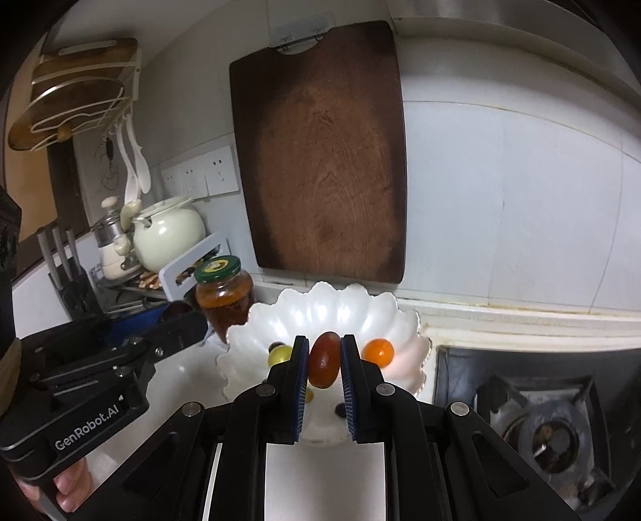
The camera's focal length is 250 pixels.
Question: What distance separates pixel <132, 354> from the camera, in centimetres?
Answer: 7.8

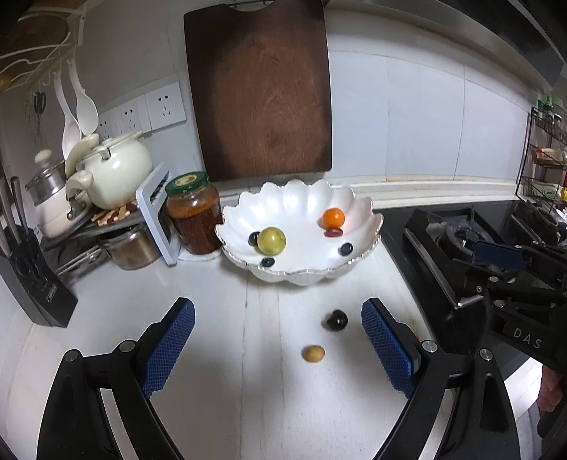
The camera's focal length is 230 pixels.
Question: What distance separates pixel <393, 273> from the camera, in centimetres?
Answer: 34.1

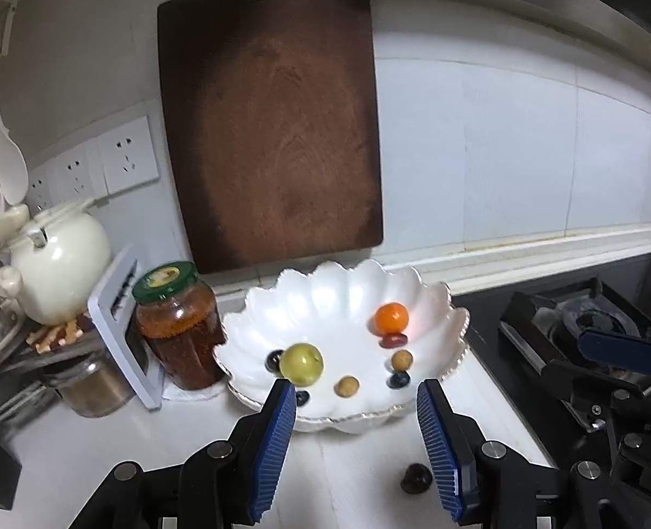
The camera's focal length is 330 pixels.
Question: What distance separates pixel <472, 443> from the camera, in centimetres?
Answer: 7.5

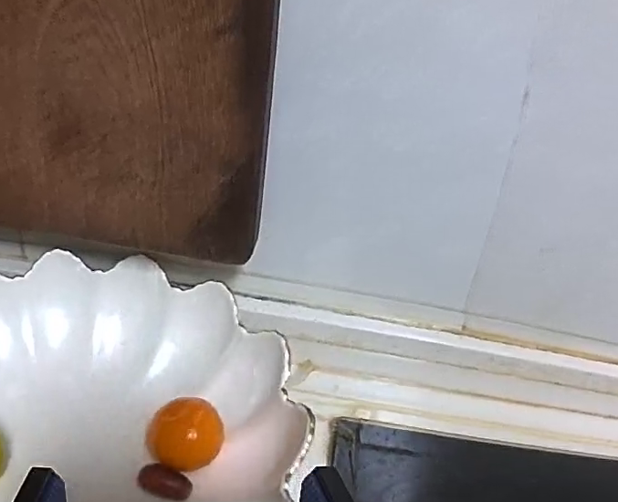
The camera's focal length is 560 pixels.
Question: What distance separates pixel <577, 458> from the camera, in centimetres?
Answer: 36.4

